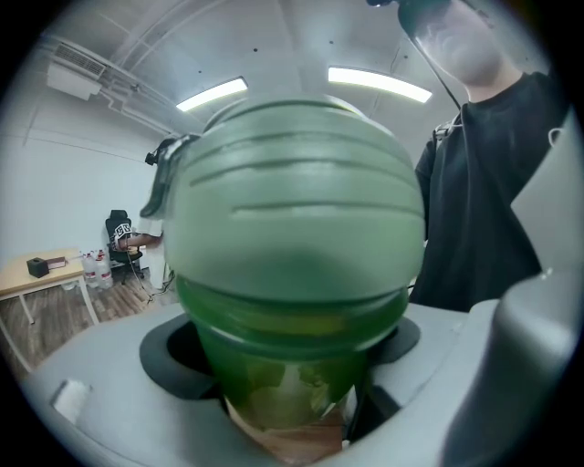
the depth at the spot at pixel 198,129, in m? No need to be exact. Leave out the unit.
2.72
